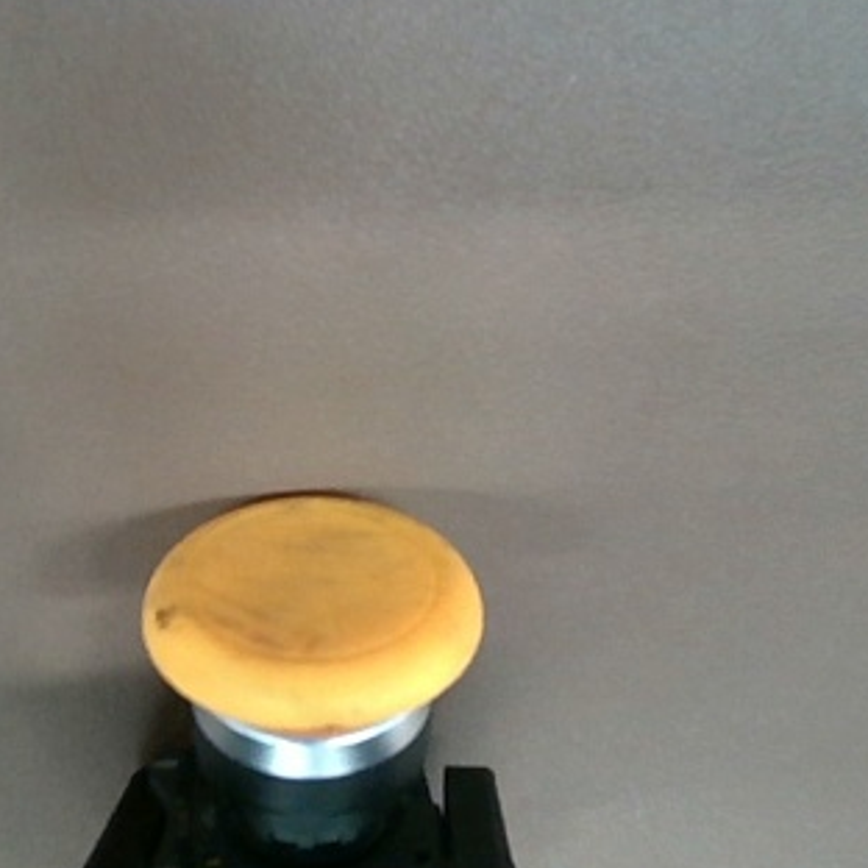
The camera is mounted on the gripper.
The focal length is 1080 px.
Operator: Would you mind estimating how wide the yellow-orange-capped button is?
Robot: Just about 4.0 centimeters.
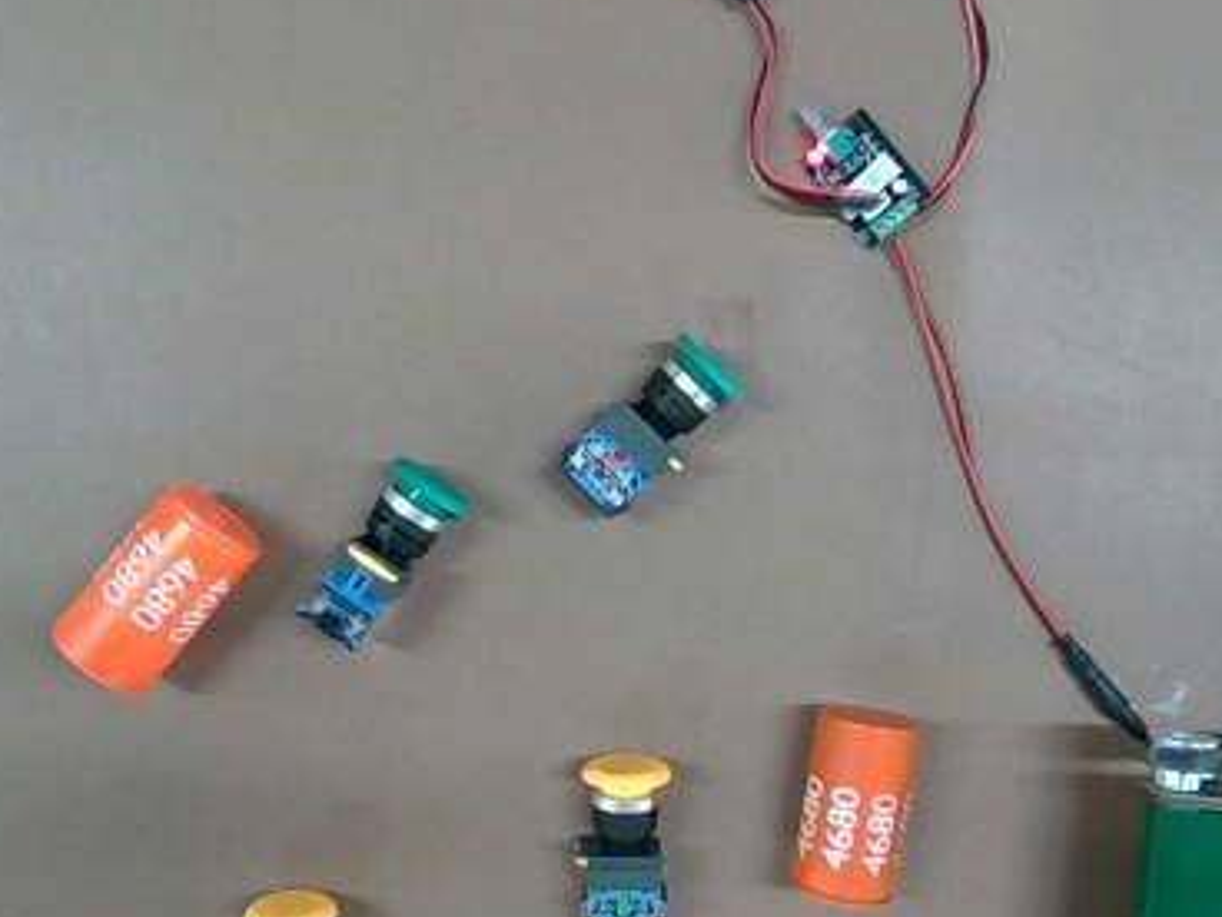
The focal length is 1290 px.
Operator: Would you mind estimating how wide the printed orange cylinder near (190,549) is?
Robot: Just about 4.5 centimeters.
